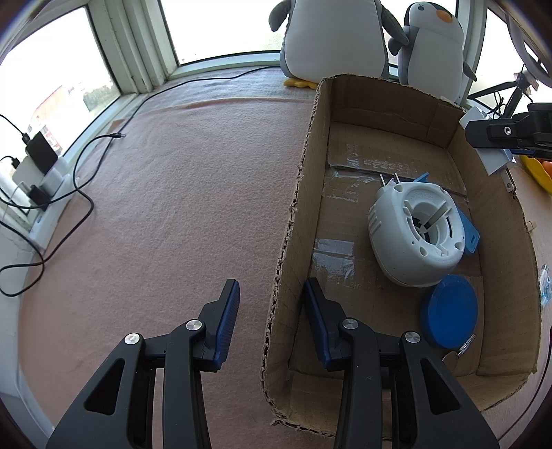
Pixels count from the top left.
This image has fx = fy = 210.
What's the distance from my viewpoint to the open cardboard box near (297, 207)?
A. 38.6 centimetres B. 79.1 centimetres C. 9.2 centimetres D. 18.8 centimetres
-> C.
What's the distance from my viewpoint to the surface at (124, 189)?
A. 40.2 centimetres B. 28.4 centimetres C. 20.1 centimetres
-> C.
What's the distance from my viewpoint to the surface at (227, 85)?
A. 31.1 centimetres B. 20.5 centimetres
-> A.
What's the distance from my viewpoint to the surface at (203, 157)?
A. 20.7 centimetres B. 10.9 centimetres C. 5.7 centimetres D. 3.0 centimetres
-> A.
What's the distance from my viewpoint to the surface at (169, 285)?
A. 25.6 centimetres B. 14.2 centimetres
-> B.
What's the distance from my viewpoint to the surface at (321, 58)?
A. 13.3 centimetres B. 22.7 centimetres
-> B.
